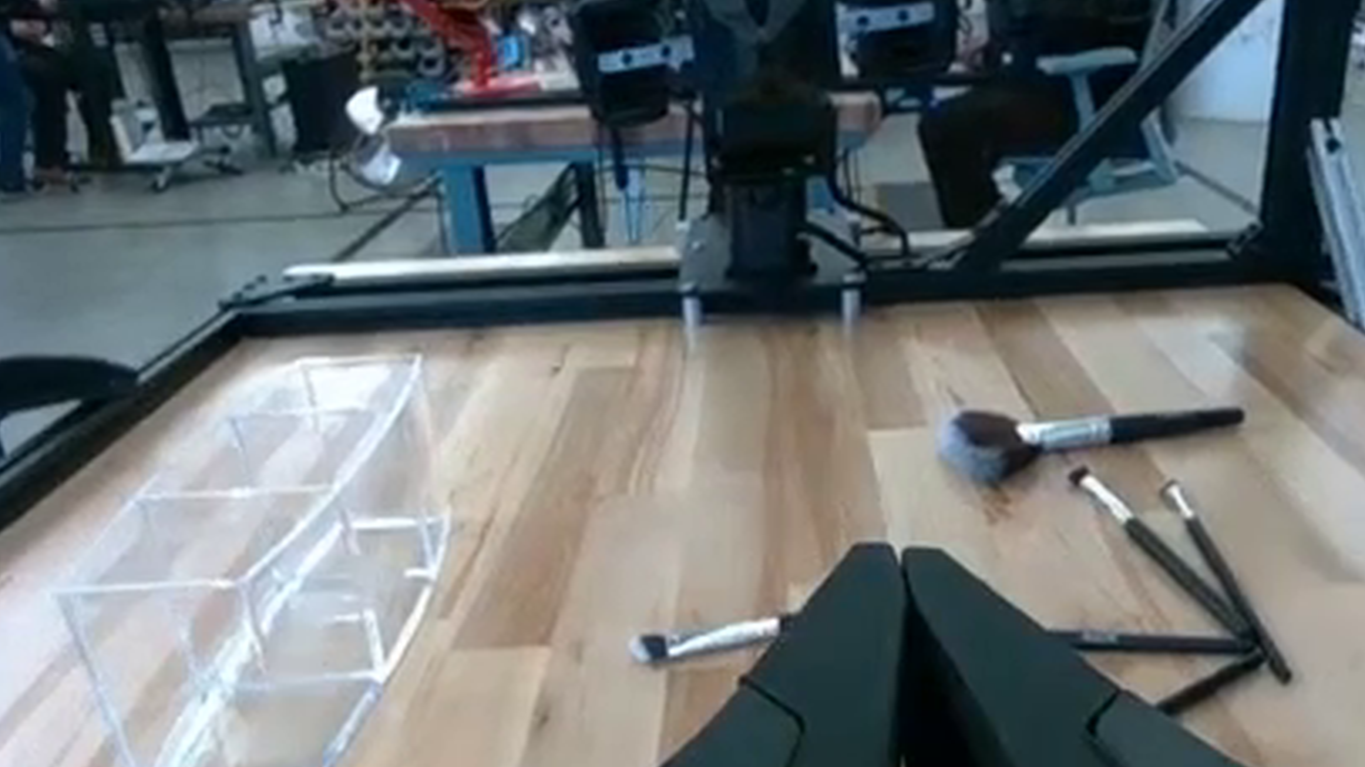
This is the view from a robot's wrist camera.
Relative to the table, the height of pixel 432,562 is 0.0 cm.
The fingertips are 17.6 cm off the table.
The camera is 24.0 cm above the table.
